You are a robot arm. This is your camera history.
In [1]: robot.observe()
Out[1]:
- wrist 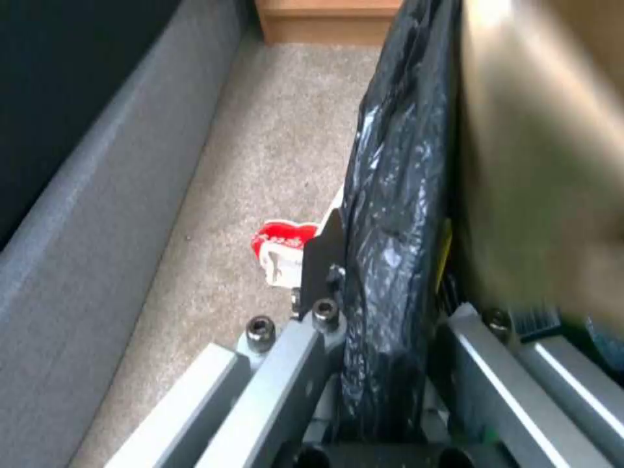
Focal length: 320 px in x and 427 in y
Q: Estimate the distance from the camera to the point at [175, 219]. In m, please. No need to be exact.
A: ~0.53 metres
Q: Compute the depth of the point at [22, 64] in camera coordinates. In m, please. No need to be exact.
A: ~0.32 metres
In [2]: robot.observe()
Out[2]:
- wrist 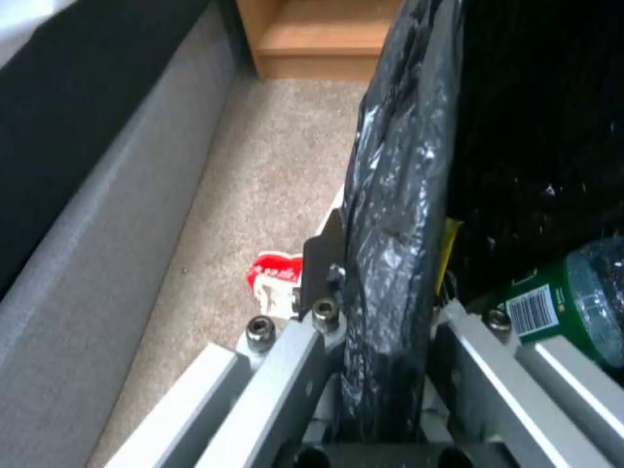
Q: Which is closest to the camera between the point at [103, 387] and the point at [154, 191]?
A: the point at [103, 387]
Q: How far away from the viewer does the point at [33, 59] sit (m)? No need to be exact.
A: ~0.34 metres
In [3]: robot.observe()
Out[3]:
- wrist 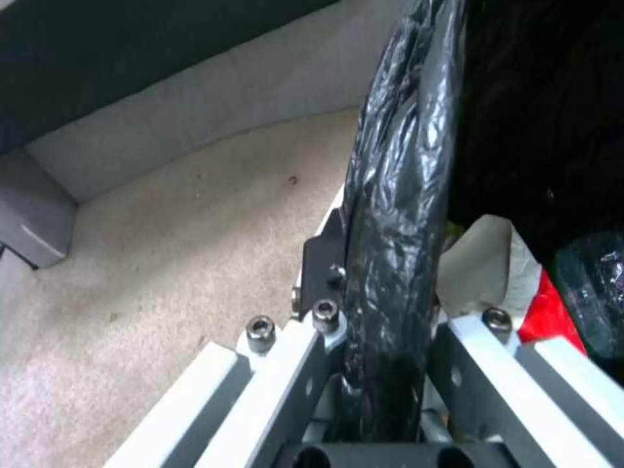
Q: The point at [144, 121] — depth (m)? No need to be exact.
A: ~0.58 metres
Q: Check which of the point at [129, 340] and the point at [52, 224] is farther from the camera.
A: the point at [52, 224]
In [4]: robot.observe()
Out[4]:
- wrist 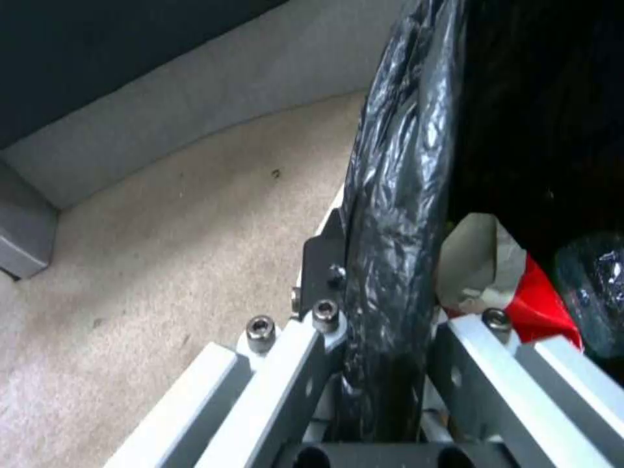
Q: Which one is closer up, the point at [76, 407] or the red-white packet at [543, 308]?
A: the red-white packet at [543, 308]
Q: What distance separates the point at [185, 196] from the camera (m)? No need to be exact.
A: ~0.57 metres
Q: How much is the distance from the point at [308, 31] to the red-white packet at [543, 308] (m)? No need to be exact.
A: ~0.46 metres
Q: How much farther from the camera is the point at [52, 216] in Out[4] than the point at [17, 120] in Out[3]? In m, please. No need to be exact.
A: 0.19 metres
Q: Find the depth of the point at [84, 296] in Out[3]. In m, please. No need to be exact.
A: ~0.52 metres
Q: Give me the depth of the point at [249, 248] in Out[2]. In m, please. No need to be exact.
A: ~0.50 metres
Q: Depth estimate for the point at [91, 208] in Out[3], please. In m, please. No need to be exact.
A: ~0.63 metres
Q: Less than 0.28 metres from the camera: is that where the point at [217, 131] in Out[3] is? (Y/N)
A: N
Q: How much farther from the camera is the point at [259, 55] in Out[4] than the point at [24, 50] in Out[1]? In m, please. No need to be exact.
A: 0.22 metres
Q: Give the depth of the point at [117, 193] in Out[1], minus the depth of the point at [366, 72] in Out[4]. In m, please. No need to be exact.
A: -0.15 metres
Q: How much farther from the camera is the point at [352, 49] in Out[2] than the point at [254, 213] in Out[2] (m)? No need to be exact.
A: ~0.10 metres
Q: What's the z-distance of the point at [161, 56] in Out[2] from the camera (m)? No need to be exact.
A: ~0.52 metres
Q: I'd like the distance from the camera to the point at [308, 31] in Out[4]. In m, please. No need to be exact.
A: ~0.52 metres
